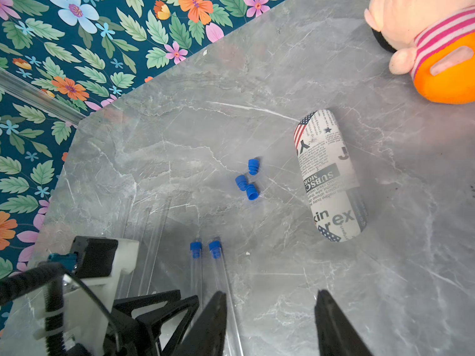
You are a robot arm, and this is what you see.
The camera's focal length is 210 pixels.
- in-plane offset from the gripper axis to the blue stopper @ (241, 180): left by 3.6 cm, down by 5.0 cm
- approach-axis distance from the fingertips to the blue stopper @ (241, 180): 22.0 cm
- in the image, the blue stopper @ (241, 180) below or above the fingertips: above
